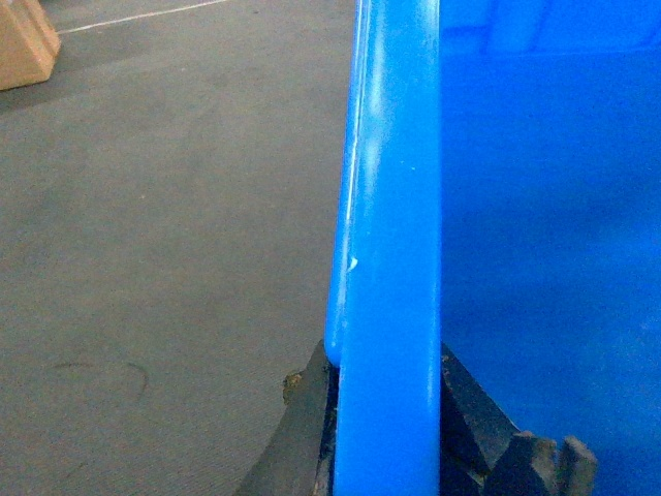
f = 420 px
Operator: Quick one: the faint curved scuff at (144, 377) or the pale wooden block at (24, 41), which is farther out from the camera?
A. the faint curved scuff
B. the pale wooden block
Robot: B
